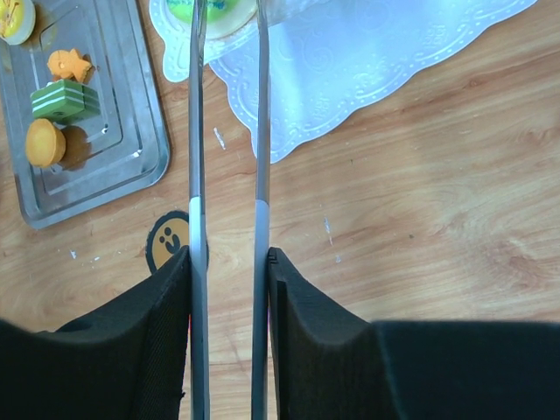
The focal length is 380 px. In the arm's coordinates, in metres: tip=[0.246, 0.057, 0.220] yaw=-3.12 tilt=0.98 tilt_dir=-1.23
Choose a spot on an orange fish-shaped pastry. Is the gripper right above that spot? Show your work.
Orange fish-shaped pastry: pixel (69, 66)
Where the gripper would land: (341, 239)
Gap right in the image ≈ -0.330 m
Gap up in the image ≈ 0.212 m
Image right, in the arm's axes = (cos(yaw), sin(yaw)) = (cos(-3.12), sin(-3.12)) = (-1.000, -0.022)
Image up, in the arm's axes = (-sin(yaw), cos(yaw)) = (0.022, -1.000)
Move = gap right × image right + gap up × image up = -0.330 × (-1.000, -0.022) + 0.212 × (0.022, -1.000) = (0.335, -0.205) m
New position = tip + move = (0.246, 0.057) + (0.335, -0.205) = (0.581, -0.148) m
Length of the move = √(0.335² + (-0.205)²) = 0.393 m
Lined up (within 0.02 m)? 0.393 ≥ 0.02, so no
